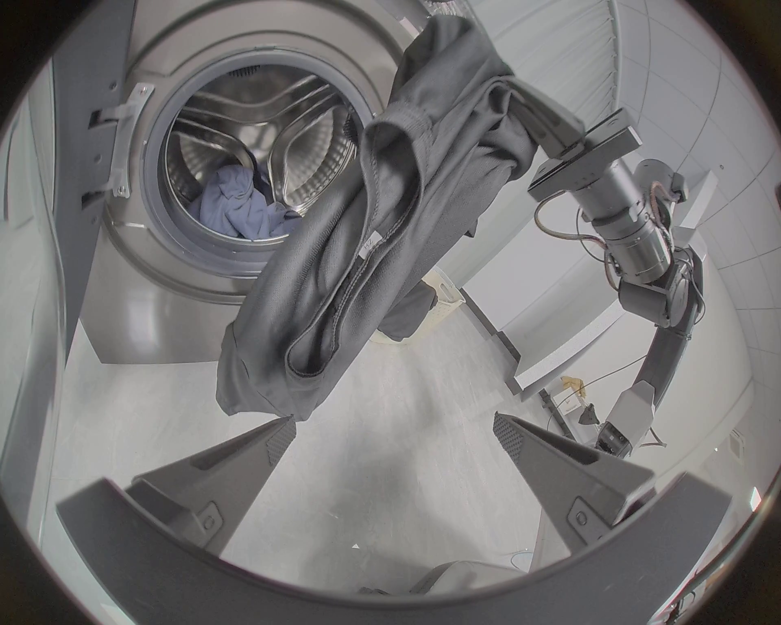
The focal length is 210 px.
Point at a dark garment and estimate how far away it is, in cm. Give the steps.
Location: (405, 317)
Edges: (388, 337), (430, 286)
Size in the image = √((430 − 388)² + (337 − 286)²) = 66 px
Physical size ≈ 23.0 cm
Depth = focal length × physical size / size in the image = 210 × 23.0 / 66 = 73.2 cm
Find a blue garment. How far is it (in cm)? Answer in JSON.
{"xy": [229, 207], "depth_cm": 32.2}
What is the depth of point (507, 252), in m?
2.067
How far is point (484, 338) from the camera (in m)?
1.988
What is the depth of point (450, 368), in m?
1.187
